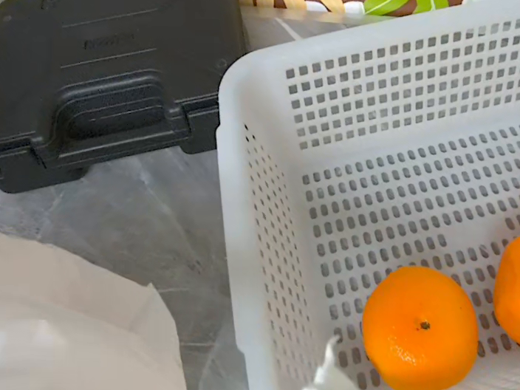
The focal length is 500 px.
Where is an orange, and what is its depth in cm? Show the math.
Pixel: (418, 316)
Edges: (364, 339), (476, 321)
Apparent size = sqrt((476 - 364)**2 + (339 - 321)**2) = 113 px
Physical size ~ 7.1 cm
Distance from the camera = focal length * physical size / apparent size = 500 * 7.1 / 113 = 31.4 cm
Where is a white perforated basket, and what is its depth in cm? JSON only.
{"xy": [393, 131], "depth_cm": 44.0}
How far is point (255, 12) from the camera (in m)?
0.57
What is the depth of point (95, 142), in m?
0.42
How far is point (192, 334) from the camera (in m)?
0.37
